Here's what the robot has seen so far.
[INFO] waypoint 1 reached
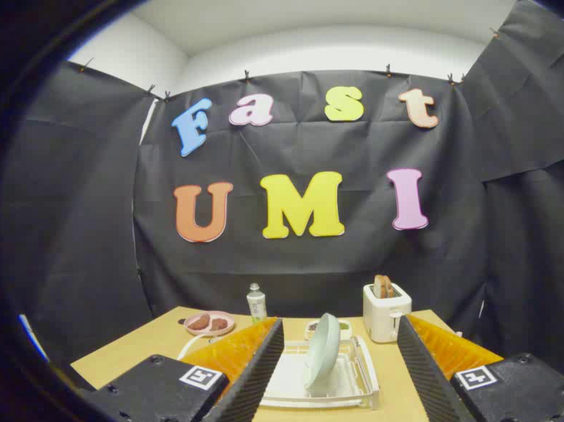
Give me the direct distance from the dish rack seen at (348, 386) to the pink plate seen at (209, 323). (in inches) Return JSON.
{"estimate_in": 22.3}
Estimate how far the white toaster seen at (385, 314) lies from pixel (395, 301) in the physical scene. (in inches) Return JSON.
{"estimate_in": 2.1}
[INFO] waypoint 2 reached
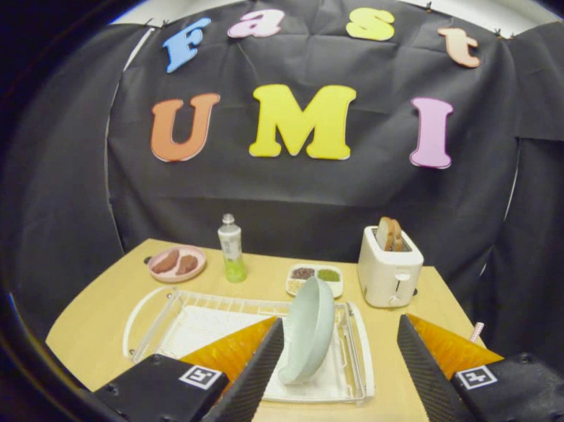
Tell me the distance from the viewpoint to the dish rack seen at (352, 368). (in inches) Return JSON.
{"estimate_in": 11.4}
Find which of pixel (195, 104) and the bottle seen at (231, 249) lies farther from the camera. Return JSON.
{"estimate": "pixel (195, 104)"}
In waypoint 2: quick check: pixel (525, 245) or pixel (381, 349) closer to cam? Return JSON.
{"estimate": "pixel (381, 349)"}
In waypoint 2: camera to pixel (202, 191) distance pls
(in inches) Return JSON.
{"estimate_in": 33.3}
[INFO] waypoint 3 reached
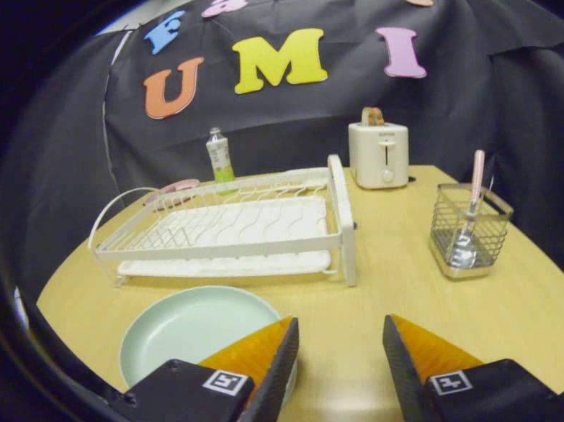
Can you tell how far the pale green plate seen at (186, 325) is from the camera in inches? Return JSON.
{"estimate_in": 8.0}
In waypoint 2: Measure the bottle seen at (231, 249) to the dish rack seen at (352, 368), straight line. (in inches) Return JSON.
{"estimate_in": 17.1}
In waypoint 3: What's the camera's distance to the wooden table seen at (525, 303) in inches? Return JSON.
{"estimate_in": 4.7}
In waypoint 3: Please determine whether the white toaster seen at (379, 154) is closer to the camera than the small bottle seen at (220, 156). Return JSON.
{"estimate": true}
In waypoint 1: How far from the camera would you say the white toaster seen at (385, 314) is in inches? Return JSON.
{"estimate_in": 21.1}
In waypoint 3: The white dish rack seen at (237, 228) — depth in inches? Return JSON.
{"estimate_in": 16.1}
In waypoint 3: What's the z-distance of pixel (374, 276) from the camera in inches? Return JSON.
{"estimate_in": 9.5}
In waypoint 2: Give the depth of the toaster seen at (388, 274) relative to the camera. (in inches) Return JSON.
{"estimate_in": 18.0}
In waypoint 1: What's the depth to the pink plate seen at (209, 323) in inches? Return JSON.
{"estimate_in": 29.0}
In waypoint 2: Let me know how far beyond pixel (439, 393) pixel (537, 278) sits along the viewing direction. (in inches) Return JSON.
{"estimate_in": 12.5}
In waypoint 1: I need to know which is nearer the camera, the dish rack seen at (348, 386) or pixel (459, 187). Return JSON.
{"estimate": "dish rack seen at (348, 386)"}
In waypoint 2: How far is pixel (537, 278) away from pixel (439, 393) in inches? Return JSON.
{"estimate_in": 32.8}
